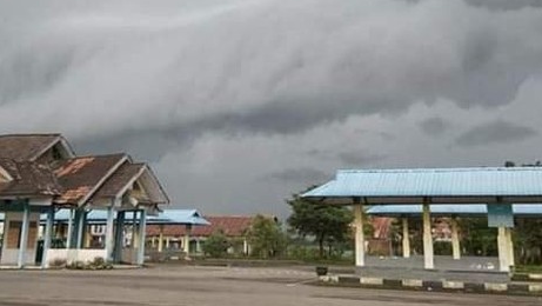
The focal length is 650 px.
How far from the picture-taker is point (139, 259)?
130ft

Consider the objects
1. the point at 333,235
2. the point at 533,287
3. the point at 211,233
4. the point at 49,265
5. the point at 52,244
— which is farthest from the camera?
the point at 211,233

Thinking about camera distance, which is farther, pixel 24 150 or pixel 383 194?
pixel 24 150

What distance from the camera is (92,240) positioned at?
56438 mm

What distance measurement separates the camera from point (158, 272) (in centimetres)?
3097

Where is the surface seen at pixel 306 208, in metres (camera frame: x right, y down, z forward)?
(2.98, 4.76, 55.42)

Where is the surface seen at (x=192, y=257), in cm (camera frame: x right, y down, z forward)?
(-717, 946, 5868)

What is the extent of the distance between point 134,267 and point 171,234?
42.5m

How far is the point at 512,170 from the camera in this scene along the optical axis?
26.2m

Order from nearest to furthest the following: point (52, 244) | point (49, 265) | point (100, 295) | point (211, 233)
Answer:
point (100, 295), point (49, 265), point (52, 244), point (211, 233)

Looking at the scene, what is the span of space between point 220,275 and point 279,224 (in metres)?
32.3

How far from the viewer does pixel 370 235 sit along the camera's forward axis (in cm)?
6995

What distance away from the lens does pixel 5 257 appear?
3346cm

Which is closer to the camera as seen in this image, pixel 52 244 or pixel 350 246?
pixel 52 244

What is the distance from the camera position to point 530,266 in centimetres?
4485

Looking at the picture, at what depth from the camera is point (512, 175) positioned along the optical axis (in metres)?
25.9

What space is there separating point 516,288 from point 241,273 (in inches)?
520

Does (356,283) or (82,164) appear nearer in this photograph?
(356,283)

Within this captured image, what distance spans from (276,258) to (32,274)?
35.3 meters

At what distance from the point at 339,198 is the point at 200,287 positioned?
8185 mm

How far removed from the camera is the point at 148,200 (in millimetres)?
38586

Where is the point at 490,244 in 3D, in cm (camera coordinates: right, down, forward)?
(1867, 775, 5613)

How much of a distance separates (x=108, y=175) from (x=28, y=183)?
4.67 metres
